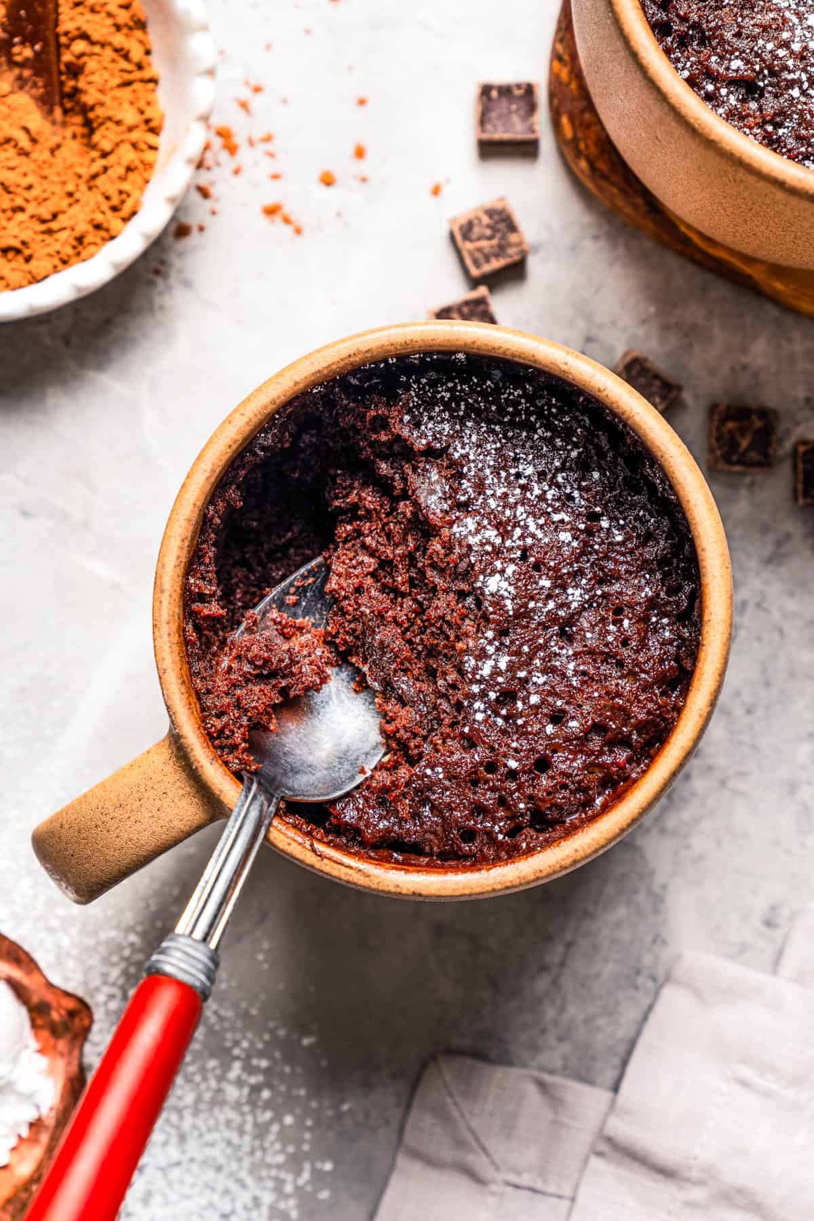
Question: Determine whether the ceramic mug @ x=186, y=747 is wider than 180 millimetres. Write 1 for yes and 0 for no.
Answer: 0

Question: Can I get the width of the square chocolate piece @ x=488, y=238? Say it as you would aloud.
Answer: Thirteen millimetres

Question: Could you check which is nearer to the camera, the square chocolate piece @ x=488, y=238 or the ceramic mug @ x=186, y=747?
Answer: The ceramic mug

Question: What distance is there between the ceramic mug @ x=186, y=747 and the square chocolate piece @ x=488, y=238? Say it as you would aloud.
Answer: One hundred twenty-six millimetres

